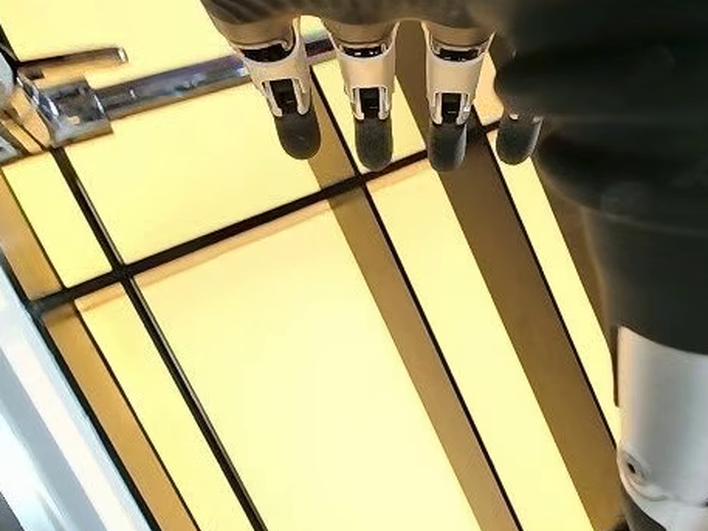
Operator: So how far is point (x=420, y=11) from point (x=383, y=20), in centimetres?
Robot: 1.1 cm
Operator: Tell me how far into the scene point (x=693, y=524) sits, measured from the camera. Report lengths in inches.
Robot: 2.9 in
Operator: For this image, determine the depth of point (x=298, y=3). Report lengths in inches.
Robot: 3.3 in
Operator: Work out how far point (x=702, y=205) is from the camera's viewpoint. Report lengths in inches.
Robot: 1.9 in
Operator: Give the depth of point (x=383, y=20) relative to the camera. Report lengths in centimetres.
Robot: 8.6 cm
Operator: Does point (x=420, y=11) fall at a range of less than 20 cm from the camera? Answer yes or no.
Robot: yes
